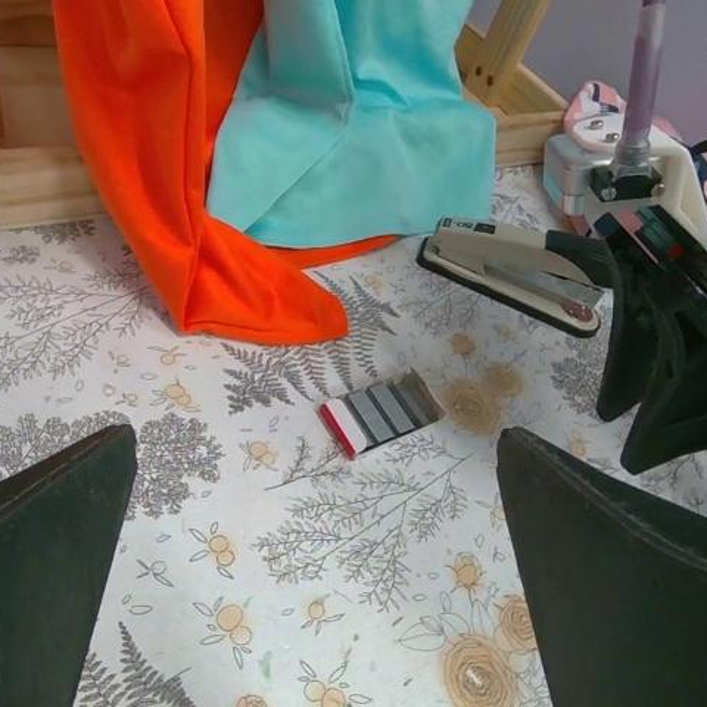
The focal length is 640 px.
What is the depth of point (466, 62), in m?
0.721
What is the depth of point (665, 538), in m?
0.083
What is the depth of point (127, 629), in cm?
28.3
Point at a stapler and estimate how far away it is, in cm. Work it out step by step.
Pixel: (533, 268)
Edge pixels: (505, 304), (526, 228)
Span in pixels = √((526 - 505)² + (304 - 228)²) = 79 px
Actual span ≈ 6.0 cm
Distance = focal length · actual span / span in pixels = 640 · 6.0 / 79 = 48.6 cm
